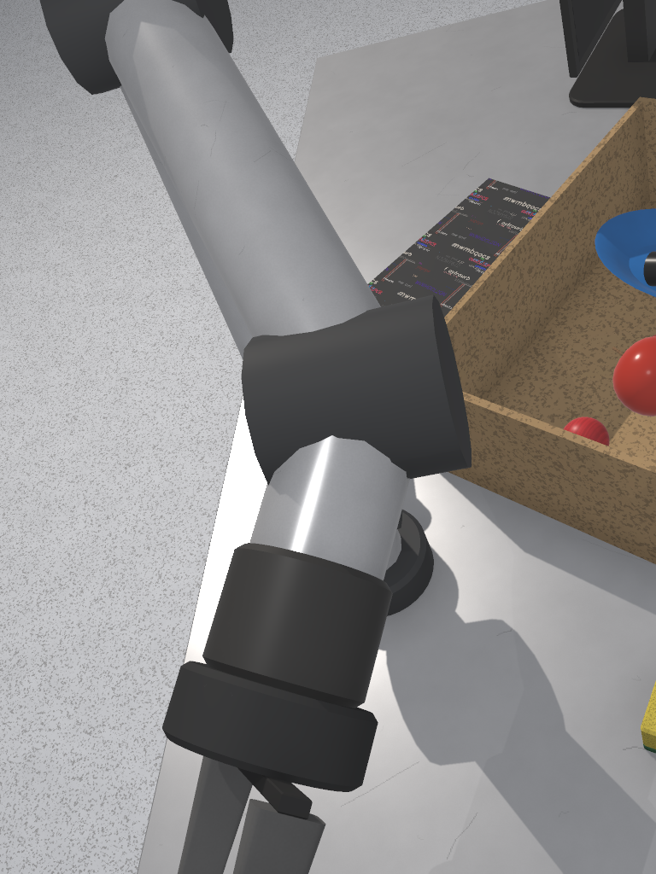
range offset the point at (430, 592) behind the point at (101, 90) (centimeters)	26.4
range offset the point at (477, 134) behind the point at (332, 279) (centimeters)	79.3
range offset the point at (582, 205) behind the point at (438, 707) (centimeters)	18.9
est. distance the point at (101, 90) to the point at (430, 592) (centimeters)	45.9
camera-to-point at (653, 394) distance (centimeters)	74.0
